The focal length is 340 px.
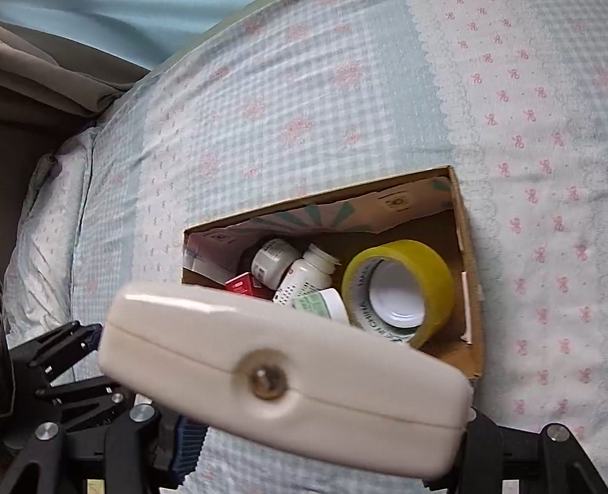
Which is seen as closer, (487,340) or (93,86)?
(487,340)

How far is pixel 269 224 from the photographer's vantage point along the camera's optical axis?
0.365m

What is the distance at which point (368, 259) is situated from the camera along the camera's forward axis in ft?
0.934

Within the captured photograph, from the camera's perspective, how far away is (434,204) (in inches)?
12.30

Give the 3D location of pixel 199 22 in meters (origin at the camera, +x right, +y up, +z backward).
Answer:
(-0.316, 0.686, -0.838)

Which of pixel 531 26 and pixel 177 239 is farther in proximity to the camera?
pixel 177 239

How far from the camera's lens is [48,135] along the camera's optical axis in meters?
0.849

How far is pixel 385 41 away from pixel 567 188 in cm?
30.6

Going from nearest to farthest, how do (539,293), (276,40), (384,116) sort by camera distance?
(539,293) < (384,116) < (276,40)

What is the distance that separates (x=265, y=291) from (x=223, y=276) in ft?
0.183

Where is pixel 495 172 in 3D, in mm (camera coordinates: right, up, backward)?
(201, 79, -311)

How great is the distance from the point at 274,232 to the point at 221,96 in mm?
305

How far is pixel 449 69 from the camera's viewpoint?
353mm

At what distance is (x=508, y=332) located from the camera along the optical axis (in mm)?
279

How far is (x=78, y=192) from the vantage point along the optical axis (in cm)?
76.9

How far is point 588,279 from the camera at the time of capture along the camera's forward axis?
9.66 inches

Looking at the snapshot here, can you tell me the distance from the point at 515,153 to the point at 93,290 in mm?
782

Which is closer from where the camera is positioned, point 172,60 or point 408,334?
point 408,334

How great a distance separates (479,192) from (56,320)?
0.925m

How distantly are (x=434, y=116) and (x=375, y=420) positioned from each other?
1.237 ft

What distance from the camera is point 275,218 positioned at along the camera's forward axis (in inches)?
13.80

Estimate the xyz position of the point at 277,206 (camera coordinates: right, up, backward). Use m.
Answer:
(-0.025, 0.040, -0.333)

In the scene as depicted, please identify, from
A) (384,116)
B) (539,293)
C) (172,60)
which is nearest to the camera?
(539,293)
